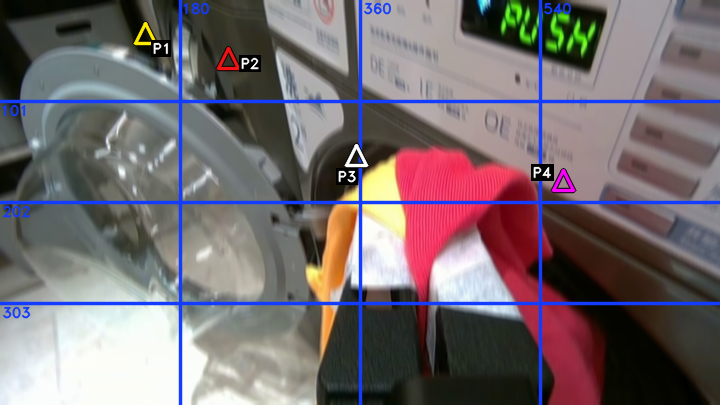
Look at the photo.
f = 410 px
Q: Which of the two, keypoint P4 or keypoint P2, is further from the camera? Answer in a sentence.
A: Keypoint P2 sits farther back.
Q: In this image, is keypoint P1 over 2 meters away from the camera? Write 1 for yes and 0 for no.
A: 0
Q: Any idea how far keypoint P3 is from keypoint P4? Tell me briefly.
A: About 0.309 meters, straight-line.
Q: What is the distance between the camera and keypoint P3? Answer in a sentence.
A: The camera is 0.481 meters from keypoint P3.
